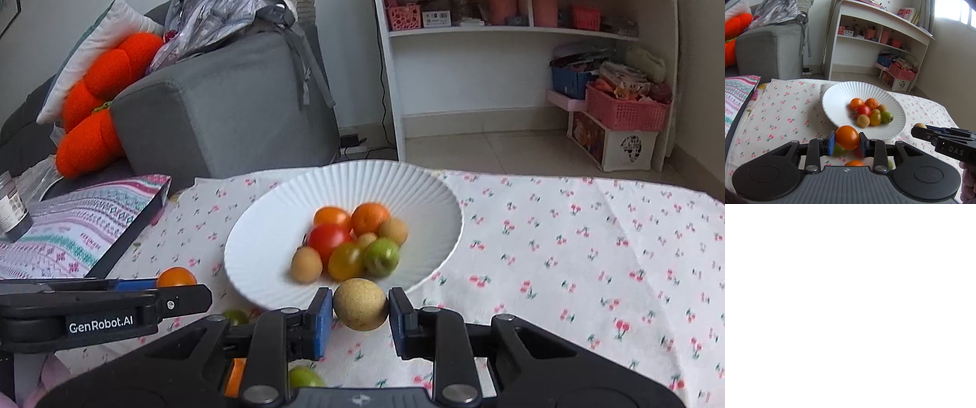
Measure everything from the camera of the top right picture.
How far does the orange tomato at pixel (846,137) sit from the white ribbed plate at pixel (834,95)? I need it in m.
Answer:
about 0.176 m
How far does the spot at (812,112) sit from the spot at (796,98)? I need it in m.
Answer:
about 0.073 m
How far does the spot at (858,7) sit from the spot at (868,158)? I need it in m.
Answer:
about 0.874 m
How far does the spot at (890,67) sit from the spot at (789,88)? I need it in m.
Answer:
about 1.134 m
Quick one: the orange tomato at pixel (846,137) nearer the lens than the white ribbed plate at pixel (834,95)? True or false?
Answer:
true
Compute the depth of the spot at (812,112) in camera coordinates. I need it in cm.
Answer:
about 28.2 cm
